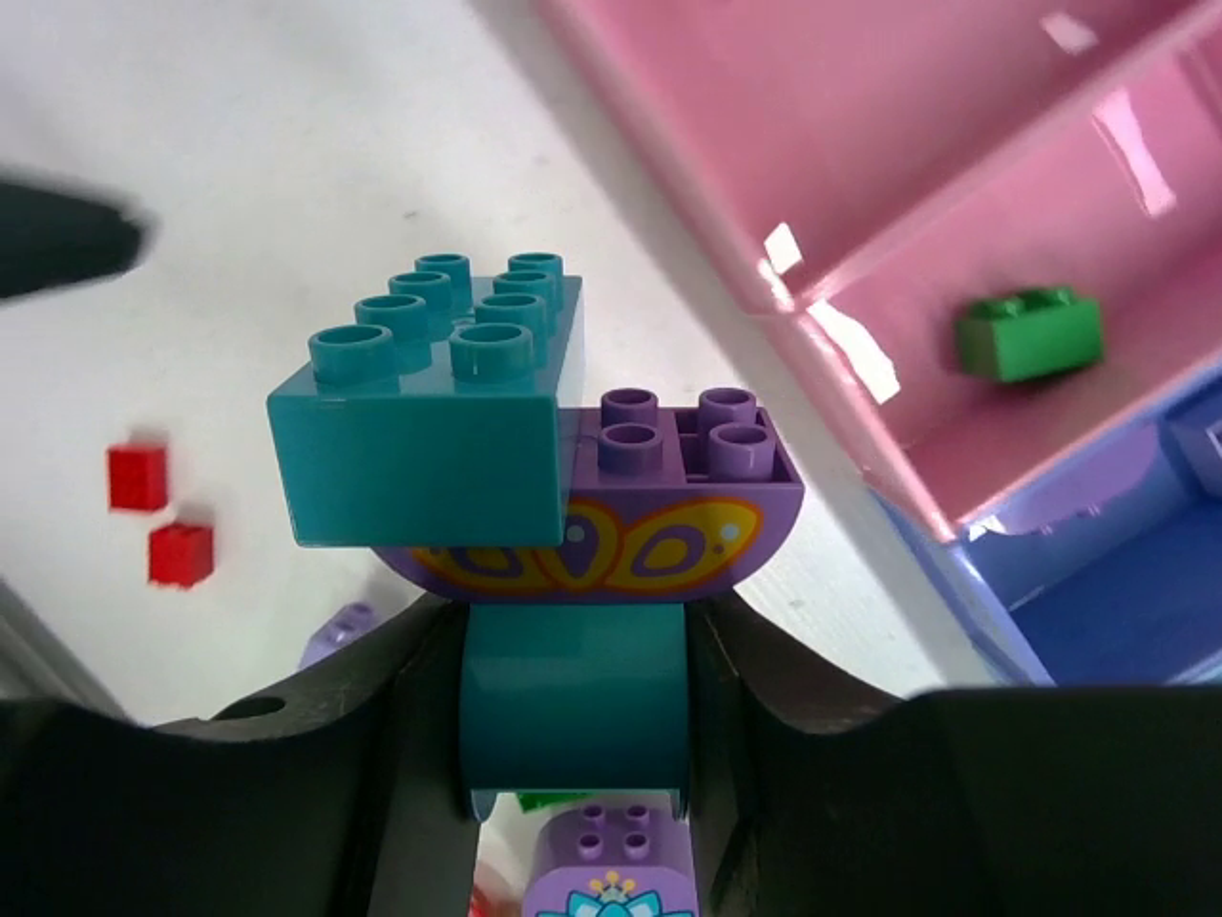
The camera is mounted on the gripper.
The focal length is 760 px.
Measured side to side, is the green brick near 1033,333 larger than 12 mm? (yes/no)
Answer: Yes
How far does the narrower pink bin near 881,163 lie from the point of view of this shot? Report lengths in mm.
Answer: 249 mm
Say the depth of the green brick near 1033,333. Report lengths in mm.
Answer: 228 mm
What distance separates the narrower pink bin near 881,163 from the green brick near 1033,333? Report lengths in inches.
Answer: 2.9 in
